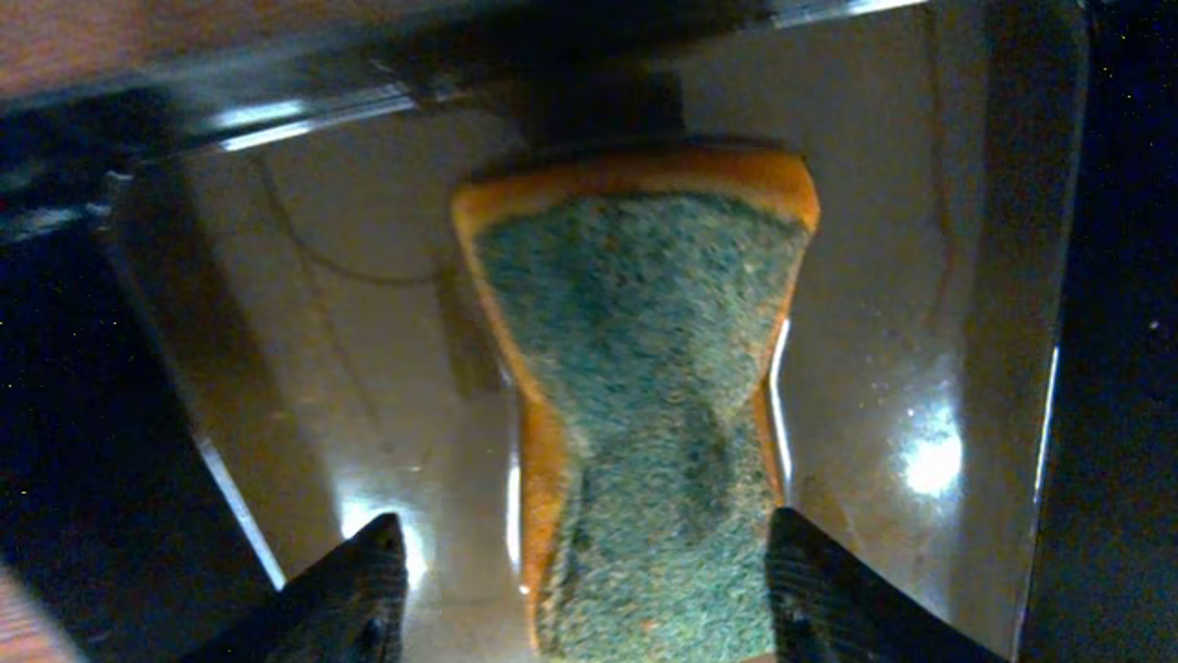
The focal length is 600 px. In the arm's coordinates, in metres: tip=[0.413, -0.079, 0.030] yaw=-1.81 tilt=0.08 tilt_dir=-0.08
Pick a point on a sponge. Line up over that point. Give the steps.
Sponge: pixel (643, 369)
Going straight down, the gripper lands at: (587, 480)
Offset right in the picture ≈ 0.009 m
Offset up in the picture ≈ 0.022 m
Picture right, in the arm's axes = (cos(yaw), sin(yaw)) = (cos(-1.81), sin(-1.81)) = (-0.237, -0.972)
Picture up, in the arm's axes = (-sin(yaw), cos(yaw)) = (0.972, -0.237)
Move = offset right × picture right + offset up × picture up = 0.009 × (-0.237, -0.972) + 0.022 × (0.972, -0.237) = (0.019, -0.014) m
Target = tip + move = (0.413, -0.079) + (0.019, -0.014) = (0.432, -0.093) m
Length of the move = √(0.019² + (-0.014)²) = 0.024 m
Lined up to begin with (within 0.02 m)? 0.024 ≥ 0.02, so no
